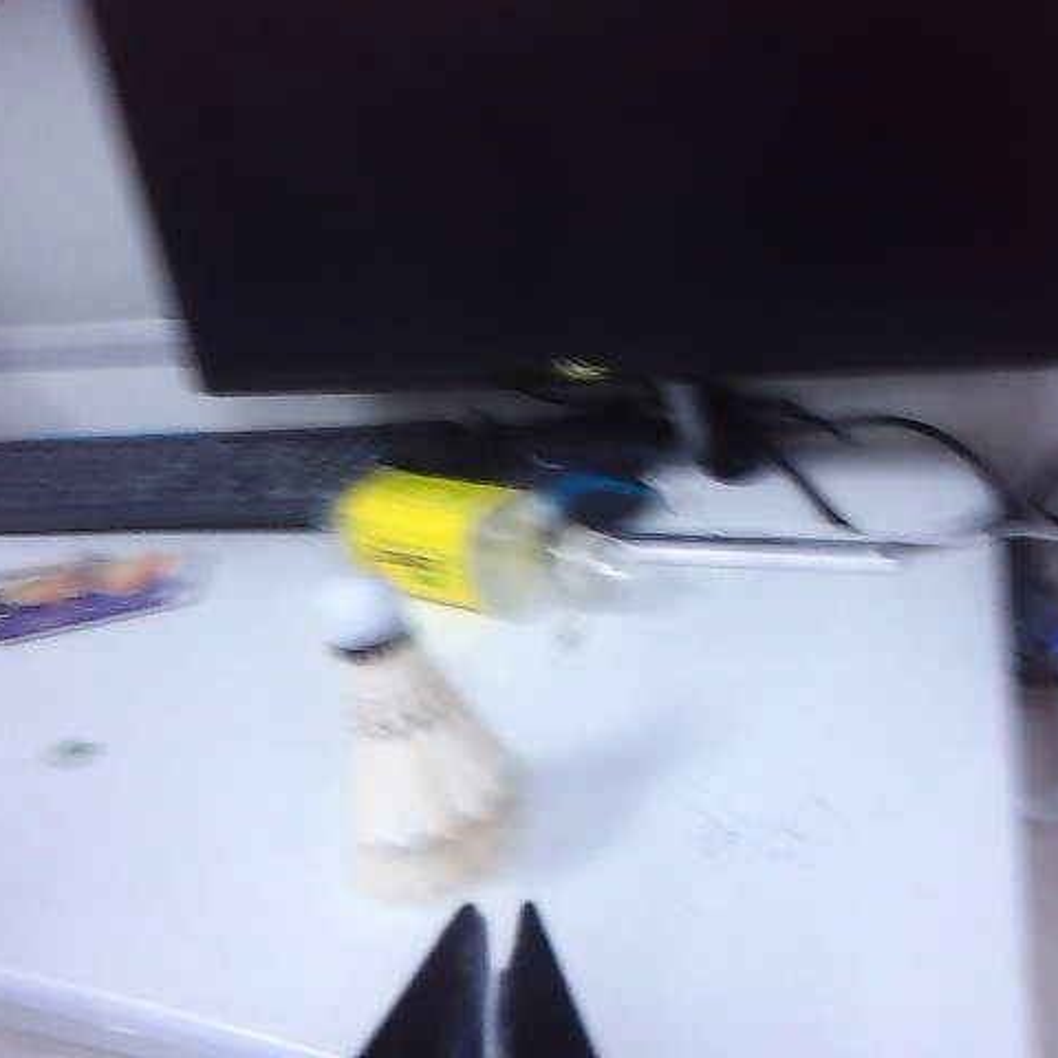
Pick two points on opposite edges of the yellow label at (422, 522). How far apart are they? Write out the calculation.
True size ≈ 6.1 cm
Endpoints: (409, 590), (431, 476)
Size in pixels = √((431 − 409)² + (590 − 476)²) = 116 px
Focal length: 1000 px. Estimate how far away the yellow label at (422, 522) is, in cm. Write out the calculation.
Depth = focal length × true size ÷ size in pixels = 1000 × 6.1 ÷ 116 = 52.6 cm
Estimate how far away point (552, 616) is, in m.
0.501
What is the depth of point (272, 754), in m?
0.433
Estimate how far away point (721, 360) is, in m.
0.533
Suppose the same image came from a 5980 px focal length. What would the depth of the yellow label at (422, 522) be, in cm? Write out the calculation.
Depth = focal length × true size ÷ size in pixels = 5980 × 6.1 ÷ 116 = 314.5 cm
